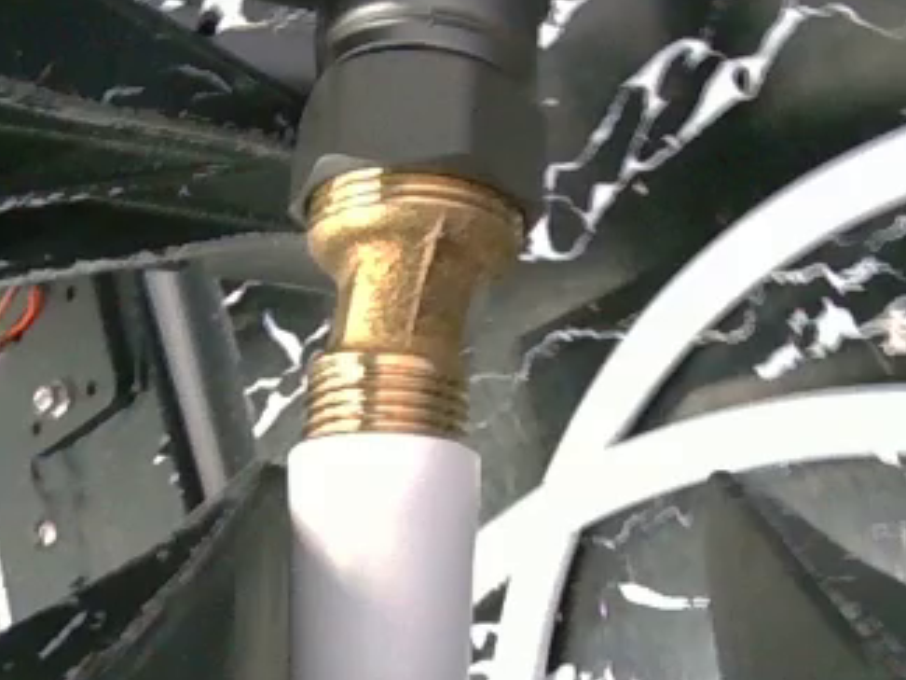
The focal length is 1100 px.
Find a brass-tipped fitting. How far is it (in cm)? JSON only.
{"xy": [406, 244], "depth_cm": 12.5}
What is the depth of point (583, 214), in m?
0.30
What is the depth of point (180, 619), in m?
0.10
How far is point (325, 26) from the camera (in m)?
0.13
